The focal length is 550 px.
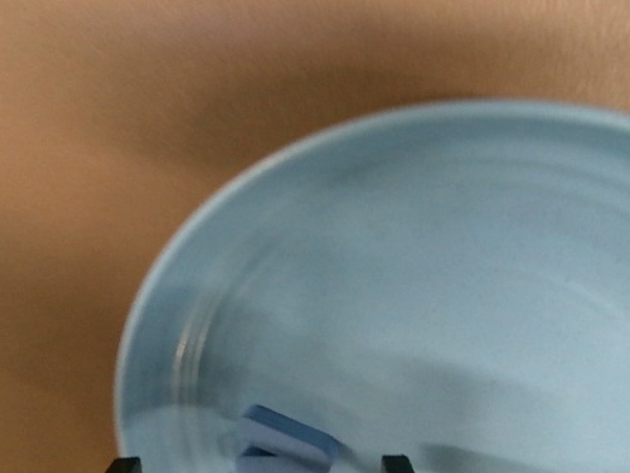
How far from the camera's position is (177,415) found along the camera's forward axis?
168 mm

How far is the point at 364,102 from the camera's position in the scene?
0.140 m

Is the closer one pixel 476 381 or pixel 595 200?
pixel 595 200

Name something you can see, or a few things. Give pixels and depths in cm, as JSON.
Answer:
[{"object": "blue plate", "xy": [521, 300], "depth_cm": 13.9}]

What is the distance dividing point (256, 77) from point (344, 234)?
0.153 ft

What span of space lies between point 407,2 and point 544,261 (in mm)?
70

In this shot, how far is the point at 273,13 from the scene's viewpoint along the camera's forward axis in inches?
5.48

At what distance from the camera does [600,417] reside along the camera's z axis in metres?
0.141

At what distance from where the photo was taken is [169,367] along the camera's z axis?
161 mm

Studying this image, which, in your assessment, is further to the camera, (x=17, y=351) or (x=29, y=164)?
(x=17, y=351)

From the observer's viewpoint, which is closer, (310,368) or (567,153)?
(567,153)

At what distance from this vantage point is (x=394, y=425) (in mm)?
158

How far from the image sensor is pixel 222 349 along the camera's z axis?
0.163 metres

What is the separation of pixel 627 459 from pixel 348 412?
0.246ft

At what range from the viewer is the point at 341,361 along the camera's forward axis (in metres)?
0.157

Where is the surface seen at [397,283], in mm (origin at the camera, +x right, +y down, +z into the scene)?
(22, 13, 146)

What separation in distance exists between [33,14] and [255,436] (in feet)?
0.459

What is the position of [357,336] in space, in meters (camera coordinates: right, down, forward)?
(0.012, 0.028, 0.153)
